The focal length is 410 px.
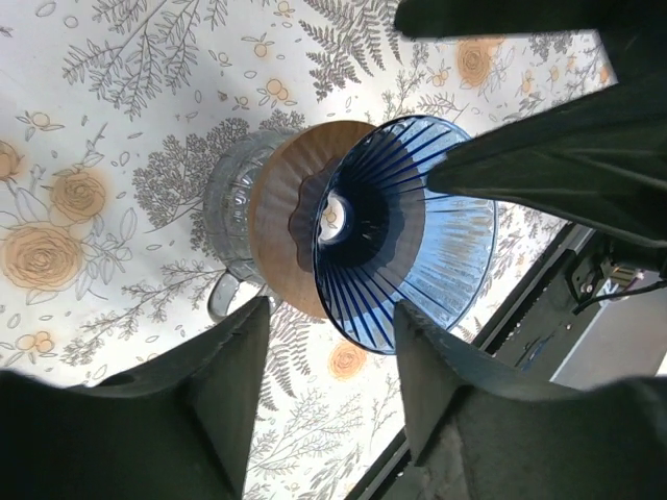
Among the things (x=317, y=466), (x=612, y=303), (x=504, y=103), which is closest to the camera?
(x=317, y=466)

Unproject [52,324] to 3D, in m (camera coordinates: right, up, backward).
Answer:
(-0.169, -0.042, -0.241)

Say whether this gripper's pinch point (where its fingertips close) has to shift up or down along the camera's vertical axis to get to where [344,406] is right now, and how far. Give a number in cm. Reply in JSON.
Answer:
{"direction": "down", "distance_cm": 11.9}

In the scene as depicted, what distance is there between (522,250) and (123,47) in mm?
415

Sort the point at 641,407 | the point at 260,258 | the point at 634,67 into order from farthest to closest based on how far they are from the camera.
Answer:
the point at 260,258, the point at 634,67, the point at 641,407

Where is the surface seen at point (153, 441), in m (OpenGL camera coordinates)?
(-0.025, -0.026, -0.055)

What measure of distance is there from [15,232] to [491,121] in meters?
0.387

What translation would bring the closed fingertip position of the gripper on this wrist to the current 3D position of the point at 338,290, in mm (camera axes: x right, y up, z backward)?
(3, 2, -42)

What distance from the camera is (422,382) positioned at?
98 mm

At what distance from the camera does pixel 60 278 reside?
0.239 metres

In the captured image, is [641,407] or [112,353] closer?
[641,407]

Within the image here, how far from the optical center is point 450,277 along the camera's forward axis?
7.67 inches

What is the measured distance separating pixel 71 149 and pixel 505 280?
0.413 meters

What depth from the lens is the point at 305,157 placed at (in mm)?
185

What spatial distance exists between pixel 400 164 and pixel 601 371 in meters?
0.595

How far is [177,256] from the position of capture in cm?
26.9

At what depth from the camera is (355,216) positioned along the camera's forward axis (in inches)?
8.90

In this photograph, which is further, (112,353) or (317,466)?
(317,466)

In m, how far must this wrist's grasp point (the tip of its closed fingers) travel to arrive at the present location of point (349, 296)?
0.042

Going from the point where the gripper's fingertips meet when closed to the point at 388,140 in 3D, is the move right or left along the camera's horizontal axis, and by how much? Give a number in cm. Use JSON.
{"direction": "right", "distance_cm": 2.3}

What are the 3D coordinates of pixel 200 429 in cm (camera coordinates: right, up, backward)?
(-2.4, -3.2, -7.3)

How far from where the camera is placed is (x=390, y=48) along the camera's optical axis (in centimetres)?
31.9

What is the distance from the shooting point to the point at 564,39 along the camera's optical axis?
0.418 meters

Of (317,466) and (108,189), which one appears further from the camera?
(317,466)

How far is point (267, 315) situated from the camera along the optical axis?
14.2 centimetres

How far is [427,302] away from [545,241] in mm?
344

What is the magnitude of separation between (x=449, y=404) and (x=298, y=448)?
0.313 meters
